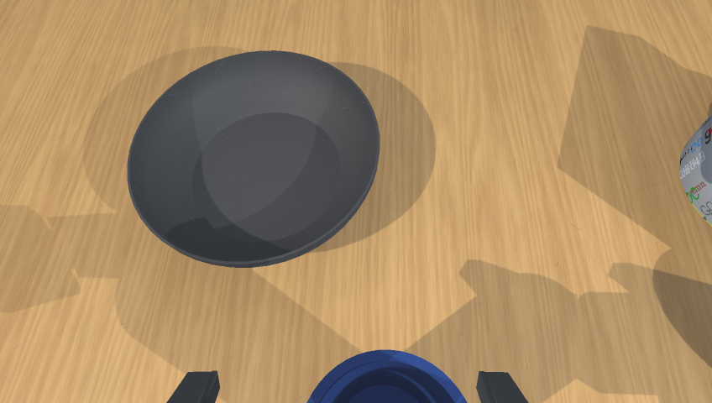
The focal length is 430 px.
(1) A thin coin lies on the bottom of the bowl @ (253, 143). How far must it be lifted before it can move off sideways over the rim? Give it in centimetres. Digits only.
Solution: 2.7
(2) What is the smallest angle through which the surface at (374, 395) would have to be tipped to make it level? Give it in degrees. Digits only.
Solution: 0
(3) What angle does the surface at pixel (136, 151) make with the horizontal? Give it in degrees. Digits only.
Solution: 83
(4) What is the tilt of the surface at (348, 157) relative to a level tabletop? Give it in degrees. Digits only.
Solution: 34
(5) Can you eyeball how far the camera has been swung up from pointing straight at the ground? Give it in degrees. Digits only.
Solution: 27
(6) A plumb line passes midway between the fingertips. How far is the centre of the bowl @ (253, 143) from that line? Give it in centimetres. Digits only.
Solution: 12.0
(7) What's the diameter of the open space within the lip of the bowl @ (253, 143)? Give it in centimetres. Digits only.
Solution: 11.8
